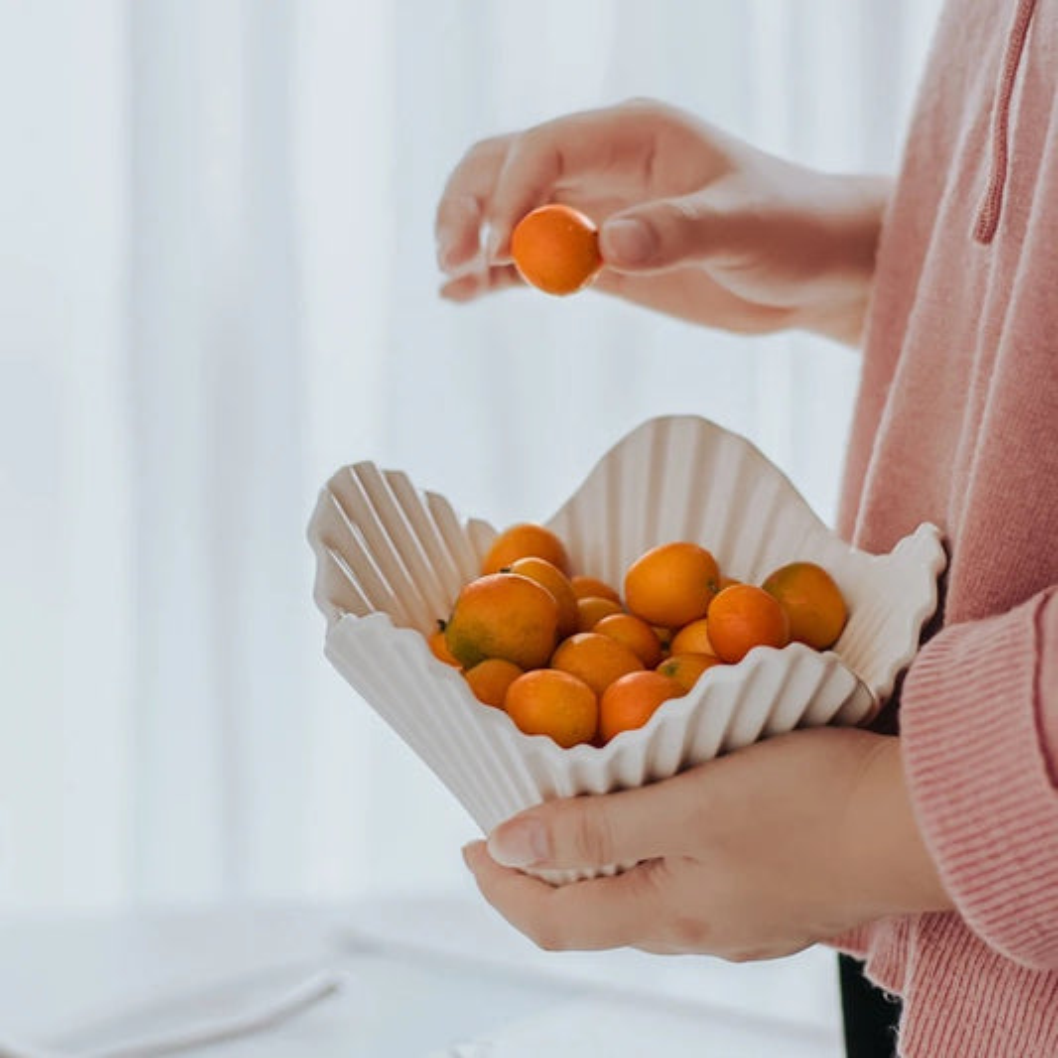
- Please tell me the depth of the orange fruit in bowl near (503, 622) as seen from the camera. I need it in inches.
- 30.8 inches
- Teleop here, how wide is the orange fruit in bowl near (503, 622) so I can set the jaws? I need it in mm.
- 36 millimetres
